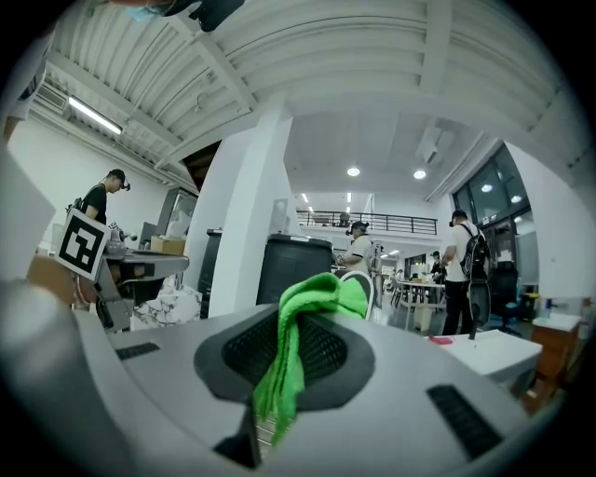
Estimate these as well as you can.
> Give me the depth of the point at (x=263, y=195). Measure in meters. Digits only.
0.915
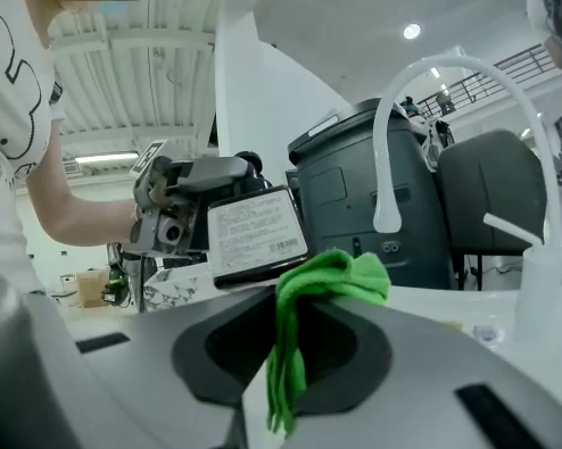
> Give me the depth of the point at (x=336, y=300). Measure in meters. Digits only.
0.085
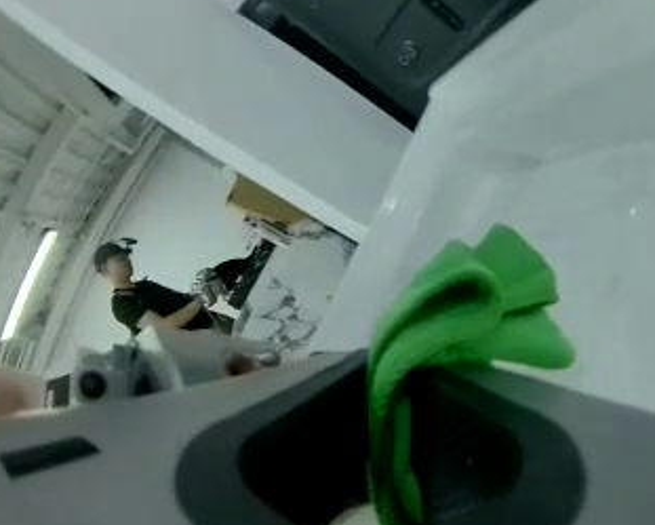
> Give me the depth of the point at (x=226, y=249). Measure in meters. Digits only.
3.193
